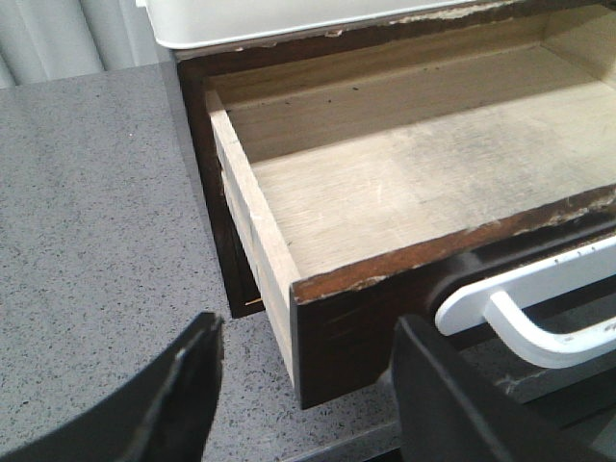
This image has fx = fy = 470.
<question>Which is closer to the hand's fingertips, the drawer at (379, 163) or the white handle at (544, 348)? Format: JSON</question>
<answer>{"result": "white handle"}</answer>
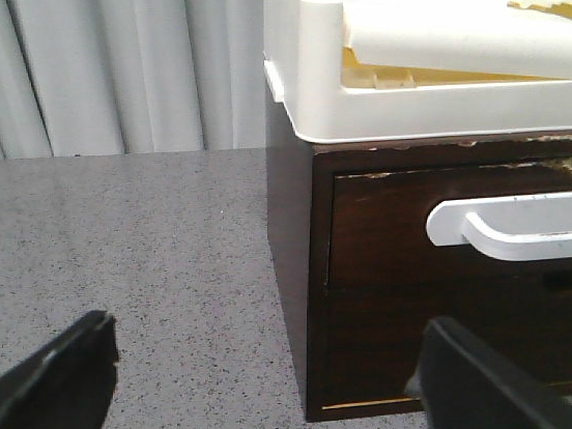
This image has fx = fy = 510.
<question>Which is closer to the hand's fingertips, the drawer at (381, 246) or the white handle at (554, 225)? Format: JSON</question>
<answer>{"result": "drawer"}</answer>
